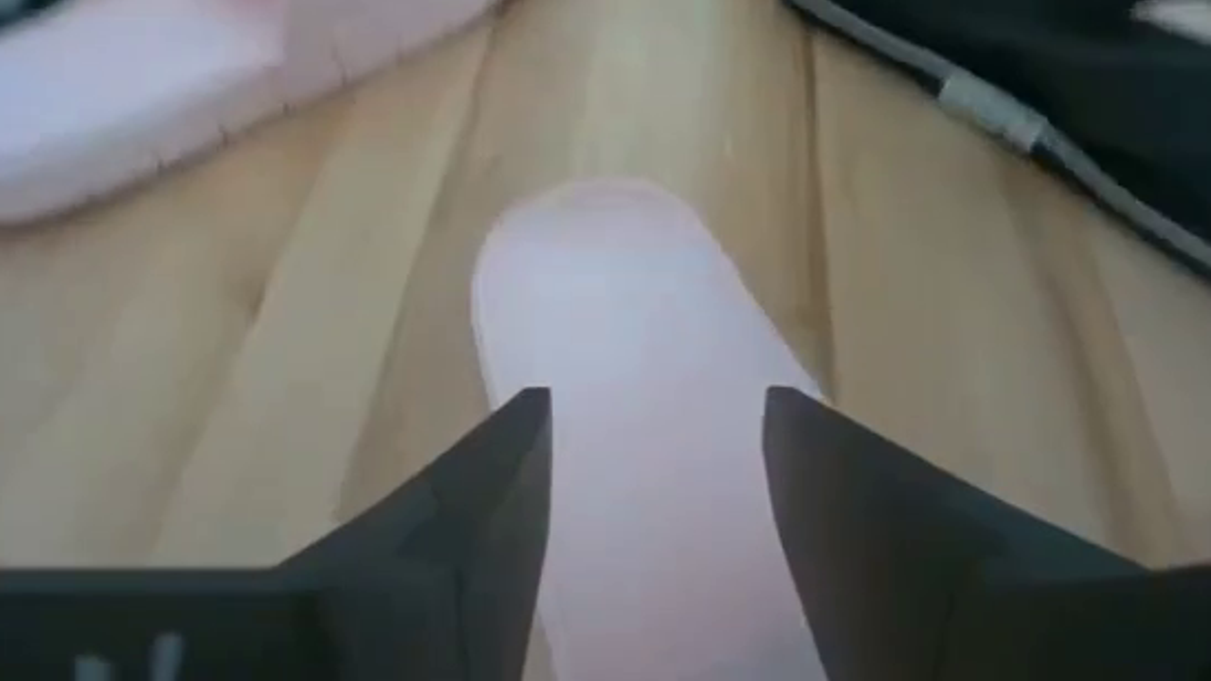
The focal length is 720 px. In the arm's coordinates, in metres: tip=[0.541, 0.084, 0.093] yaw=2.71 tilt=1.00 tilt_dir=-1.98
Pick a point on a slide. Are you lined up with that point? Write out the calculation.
Slide: pixel (628, 372)
Where the gripper would land, going straight down: (652, 576)
Gap right in the image ≈ -0.005 m
Gap up in the image ≈ 0.058 m
Image right, in the arm's axes = (cos(yaw), sin(yaw)) = (cos(2.71), sin(2.71)) = (-0.908, 0.418)
Image up, in the arm's axes = (-sin(yaw), cos(yaw)) = (-0.418, -0.908)
Move = gap right · image right + gap up · image up = -0.005 · (-0.908, 0.418) + 0.058 · (-0.418, -0.908) = (-0.020, -0.055) m
New position = tip + move = (0.541, 0.084) + (-0.020, -0.055) = (0.521, 0.029) m
Distance to move = √((-0.020)² + (-0.055)²) = 0.059 m
Lined up (within 0.02 m)? 0.059 ≥ 0.02, so no
